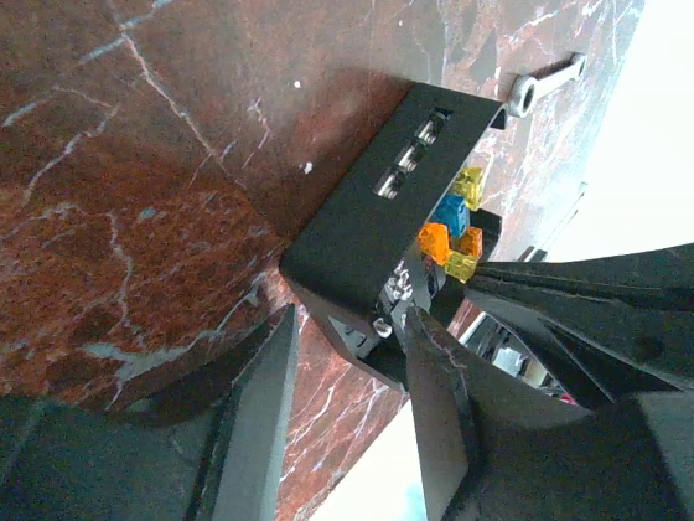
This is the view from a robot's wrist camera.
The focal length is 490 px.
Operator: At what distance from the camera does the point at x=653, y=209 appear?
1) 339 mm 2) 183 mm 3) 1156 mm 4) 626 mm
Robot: 4
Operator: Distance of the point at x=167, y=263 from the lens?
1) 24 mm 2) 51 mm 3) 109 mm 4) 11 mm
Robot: 3
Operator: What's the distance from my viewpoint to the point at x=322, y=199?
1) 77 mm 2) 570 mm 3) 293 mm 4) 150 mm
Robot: 4
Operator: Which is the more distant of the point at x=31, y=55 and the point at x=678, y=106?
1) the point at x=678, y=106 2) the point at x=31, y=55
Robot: 1
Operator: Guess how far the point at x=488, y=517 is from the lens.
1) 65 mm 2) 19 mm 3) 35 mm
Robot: 1
